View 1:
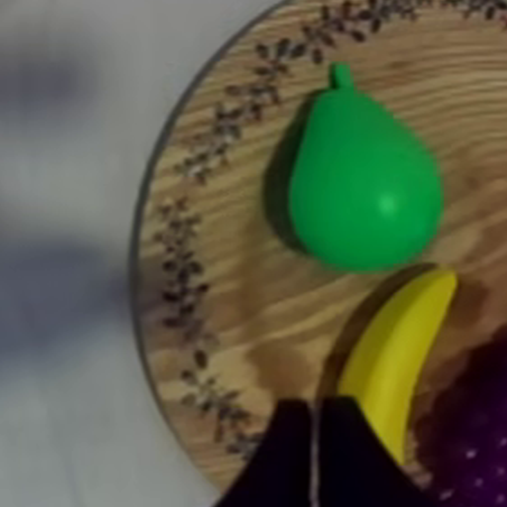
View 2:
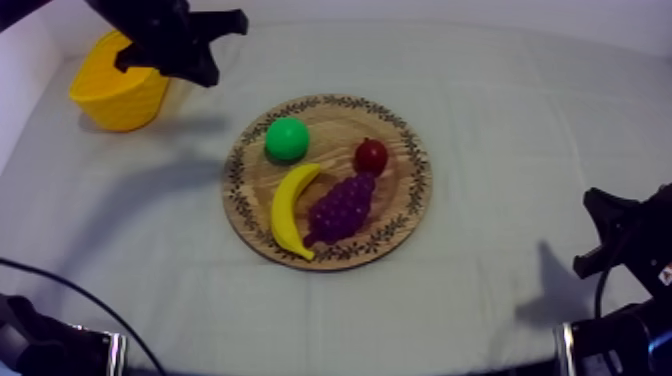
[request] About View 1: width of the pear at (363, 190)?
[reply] About 6.8 centimetres.
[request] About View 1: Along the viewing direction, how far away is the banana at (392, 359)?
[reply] About 33.3 centimetres.
